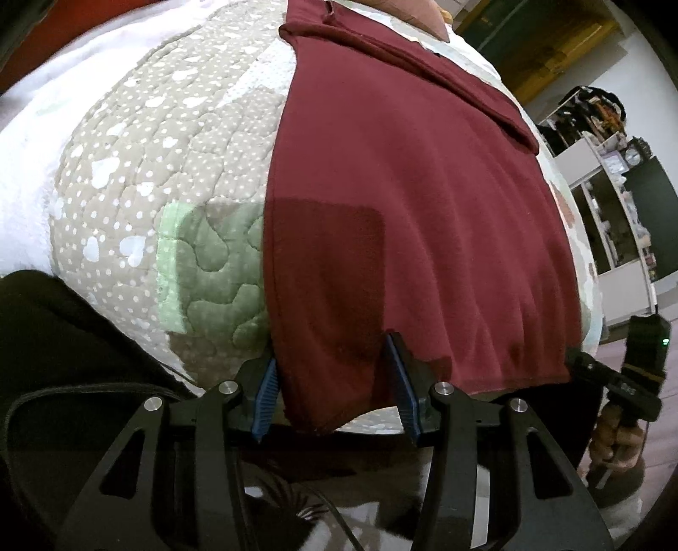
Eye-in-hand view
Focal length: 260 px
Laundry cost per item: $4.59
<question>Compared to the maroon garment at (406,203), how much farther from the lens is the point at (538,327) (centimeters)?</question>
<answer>3 centimeters</answer>
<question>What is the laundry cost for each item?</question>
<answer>$4.59 per item</answer>
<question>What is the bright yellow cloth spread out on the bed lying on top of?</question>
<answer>The cloth spread out on the bed is actually maroon, not yellow, and it lies on a patterned quilted cover.</answer>
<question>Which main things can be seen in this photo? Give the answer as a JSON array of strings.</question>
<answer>["cloth", "bed cover", "gripper jaws", "hand", "handheld black device", "shelves"]</answer>
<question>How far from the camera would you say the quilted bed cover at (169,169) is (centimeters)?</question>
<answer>12 centimeters</answer>
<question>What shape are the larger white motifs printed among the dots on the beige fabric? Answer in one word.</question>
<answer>Heart</answer>
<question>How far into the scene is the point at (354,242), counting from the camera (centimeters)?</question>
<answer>11 centimeters</answer>
